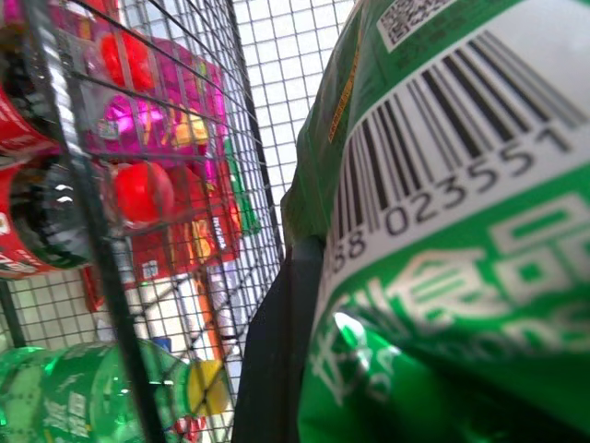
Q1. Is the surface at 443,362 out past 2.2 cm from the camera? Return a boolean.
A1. true

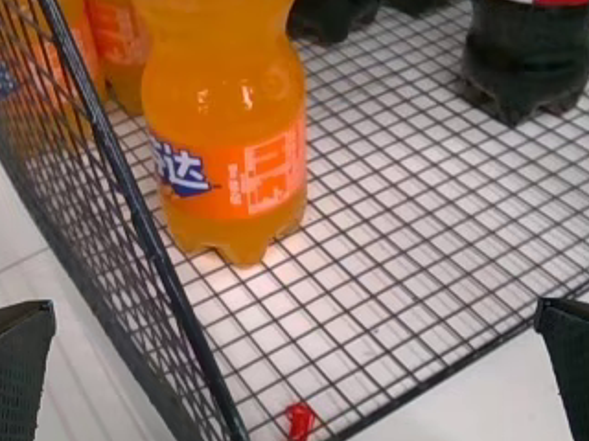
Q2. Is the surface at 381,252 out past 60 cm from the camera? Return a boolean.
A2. false

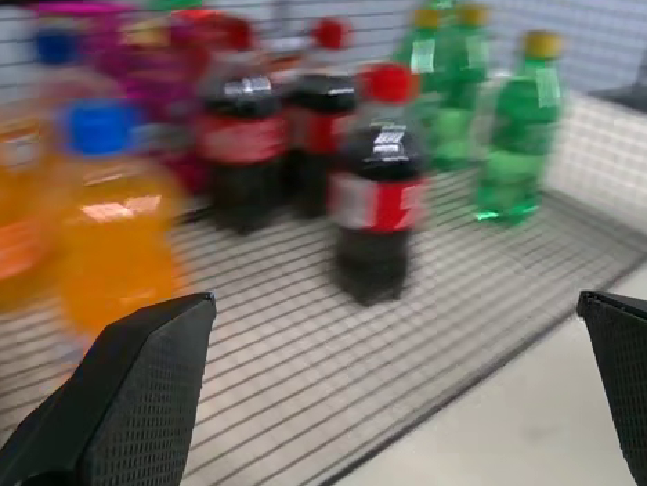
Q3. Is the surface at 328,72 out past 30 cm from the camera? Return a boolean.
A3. true

